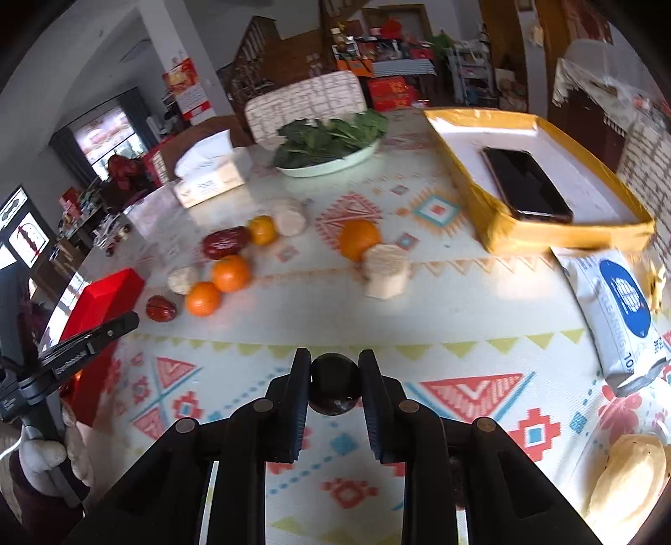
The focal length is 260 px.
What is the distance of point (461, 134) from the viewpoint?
0.332m

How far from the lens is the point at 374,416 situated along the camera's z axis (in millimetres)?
78

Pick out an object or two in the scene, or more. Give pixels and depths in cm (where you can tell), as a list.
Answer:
- phone (526, 185): 20.2 cm
- pale fruit (629, 474)
- wipes pack (621, 306)
- red box (105, 294)
- dark round fruit (334, 384): 10.7 cm
- yellow tray (533, 227): 13.8 cm

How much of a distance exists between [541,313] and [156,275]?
1.476 feet

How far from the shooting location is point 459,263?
0.612 ft

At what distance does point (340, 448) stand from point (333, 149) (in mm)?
334

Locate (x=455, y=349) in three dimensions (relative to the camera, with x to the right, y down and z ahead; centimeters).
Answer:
(7.8, 3.8, 14.7)

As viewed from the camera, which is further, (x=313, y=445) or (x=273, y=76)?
(x=273, y=76)

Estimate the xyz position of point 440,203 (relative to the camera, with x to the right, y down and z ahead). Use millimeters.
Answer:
(112, -88, 238)

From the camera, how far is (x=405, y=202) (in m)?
0.253

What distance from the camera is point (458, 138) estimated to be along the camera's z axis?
1.062 ft

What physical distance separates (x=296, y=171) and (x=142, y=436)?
0.375 meters

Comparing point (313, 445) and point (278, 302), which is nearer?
point (313, 445)

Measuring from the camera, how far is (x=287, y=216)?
9.63 inches

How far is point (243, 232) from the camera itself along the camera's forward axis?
0.237 m

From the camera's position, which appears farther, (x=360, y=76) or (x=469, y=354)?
(x=360, y=76)

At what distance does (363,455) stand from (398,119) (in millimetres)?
571

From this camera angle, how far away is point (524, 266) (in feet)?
0.539
